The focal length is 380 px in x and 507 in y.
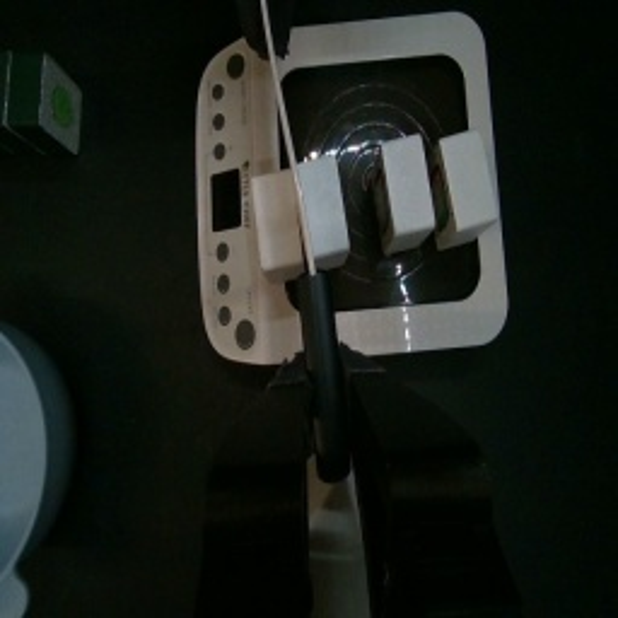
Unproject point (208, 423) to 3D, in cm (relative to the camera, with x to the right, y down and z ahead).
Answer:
(-5.3, 4.5, 19.7)

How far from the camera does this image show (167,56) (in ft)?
0.705

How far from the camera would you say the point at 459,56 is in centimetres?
19.6

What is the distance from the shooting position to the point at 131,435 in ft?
0.649

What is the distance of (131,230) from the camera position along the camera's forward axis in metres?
0.206

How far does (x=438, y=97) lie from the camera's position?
0.649 feet

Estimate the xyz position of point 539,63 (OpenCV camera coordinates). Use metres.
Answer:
(0.127, -0.101, 0.209)

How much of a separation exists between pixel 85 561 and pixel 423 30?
27.1 cm

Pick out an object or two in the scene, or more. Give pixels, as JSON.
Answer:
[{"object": "sushi roll", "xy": [409, 196]}, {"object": "knife", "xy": [315, 363]}, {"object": "induction cooktop", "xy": [476, 302]}]

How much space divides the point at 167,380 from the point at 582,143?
0.243 meters

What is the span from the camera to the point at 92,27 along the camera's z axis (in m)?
0.217

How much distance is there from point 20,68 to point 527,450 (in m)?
0.287

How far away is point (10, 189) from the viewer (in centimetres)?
20.8

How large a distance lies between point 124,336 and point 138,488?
6.0cm

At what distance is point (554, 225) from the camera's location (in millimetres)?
199
